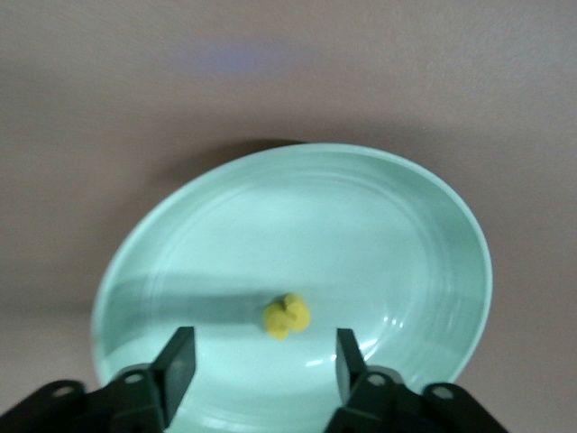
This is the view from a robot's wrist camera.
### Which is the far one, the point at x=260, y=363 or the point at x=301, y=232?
the point at x=260, y=363

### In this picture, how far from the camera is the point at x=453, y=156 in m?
around 0.177m

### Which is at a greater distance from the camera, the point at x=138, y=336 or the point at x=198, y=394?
the point at x=198, y=394

